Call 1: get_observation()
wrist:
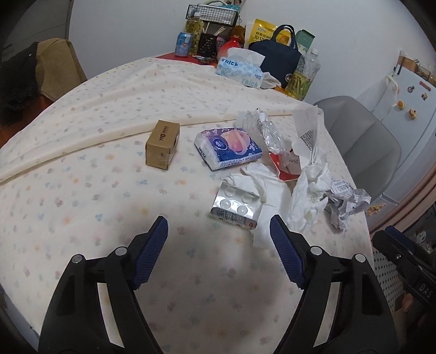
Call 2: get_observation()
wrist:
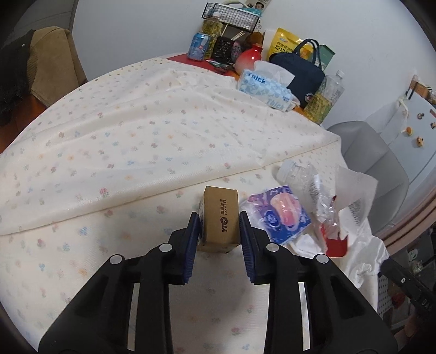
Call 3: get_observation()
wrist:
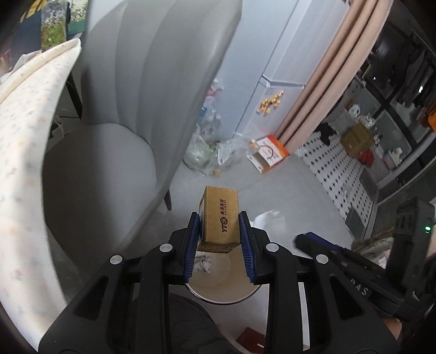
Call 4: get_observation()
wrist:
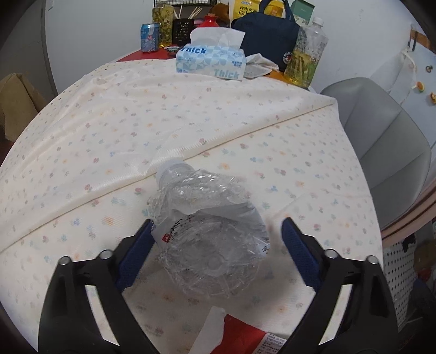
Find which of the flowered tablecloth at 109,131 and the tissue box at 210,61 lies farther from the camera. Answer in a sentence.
Of the flowered tablecloth at 109,131 and the tissue box at 210,61, the one sitting further away is the tissue box.
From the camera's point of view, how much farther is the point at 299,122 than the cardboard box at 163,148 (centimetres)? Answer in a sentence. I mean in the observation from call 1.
The camera's distance to the point at 299,122 is greater than its distance to the cardboard box at 163,148 by 5.1 centimetres.
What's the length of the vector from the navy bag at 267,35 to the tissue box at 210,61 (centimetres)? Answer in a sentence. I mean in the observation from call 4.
The direct distance between the navy bag at 267,35 and the tissue box at 210,61 works out to 27.4 centimetres.
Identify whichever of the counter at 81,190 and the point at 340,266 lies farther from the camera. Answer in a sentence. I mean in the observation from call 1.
Comparing the point at 340,266 and the counter at 81,190, the more distant object is the counter at 81,190.
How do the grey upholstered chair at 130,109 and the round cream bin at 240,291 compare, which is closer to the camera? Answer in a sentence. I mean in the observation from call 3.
The grey upholstered chair at 130,109 and the round cream bin at 240,291 differ in depth, and the closer of them is the round cream bin.
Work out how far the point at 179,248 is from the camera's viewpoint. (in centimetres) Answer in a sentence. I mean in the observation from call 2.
The photo places the point at 179,248 at a depth of 8.0 centimetres.
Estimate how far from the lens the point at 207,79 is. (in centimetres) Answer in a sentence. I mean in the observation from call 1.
The photo places the point at 207,79 at a depth of 36.0 centimetres.
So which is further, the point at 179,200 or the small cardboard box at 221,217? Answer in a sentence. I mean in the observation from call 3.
Out of the point at 179,200 and the small cardboard box at 221,217, the one further from the camera is the point at 179,200.
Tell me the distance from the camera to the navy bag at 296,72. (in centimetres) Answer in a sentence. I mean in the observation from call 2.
Measured from the camera, the navy bag at 296,72 is 48.6 centimetres away.
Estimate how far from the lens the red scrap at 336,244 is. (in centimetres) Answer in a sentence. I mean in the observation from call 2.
The camera sees the red scrap at 336,244 at a depth of 13.9 centimetres.
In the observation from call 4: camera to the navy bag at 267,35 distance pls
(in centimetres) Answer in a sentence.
The depth at the navy bag at 267,35 is 35.6 centimetres.
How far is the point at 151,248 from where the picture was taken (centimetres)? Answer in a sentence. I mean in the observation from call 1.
The range from the camera to the point at 151,248 is 7.8 centimetres.
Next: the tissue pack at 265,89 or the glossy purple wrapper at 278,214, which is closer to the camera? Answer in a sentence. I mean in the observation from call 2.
The nearer to the camera, of the tissue pack at 265,89 and the glossy purple wrapper at 278,214, is the glossy purple wrapper.
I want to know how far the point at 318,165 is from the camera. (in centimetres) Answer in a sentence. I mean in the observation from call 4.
The estimated depth of the point at 318,165 from the camera is 20.0 centimetres.
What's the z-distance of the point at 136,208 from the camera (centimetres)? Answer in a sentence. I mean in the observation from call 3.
Seen from the camera, the point at 136,208 lies at a depth of 36.2 centimetres.
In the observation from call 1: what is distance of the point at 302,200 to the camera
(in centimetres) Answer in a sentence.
Measured from the camera, the point at 302,200 is 15.3 centimetres away.
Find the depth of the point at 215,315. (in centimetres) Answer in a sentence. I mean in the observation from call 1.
Measured from the camera, the point at 215,315 is 9.5 centimetres away.
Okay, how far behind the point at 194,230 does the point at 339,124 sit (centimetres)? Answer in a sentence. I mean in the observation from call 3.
From the viewpoint, the point at 339,124 is farther than the point at 194,230 by approximately 198.4 centimetres.
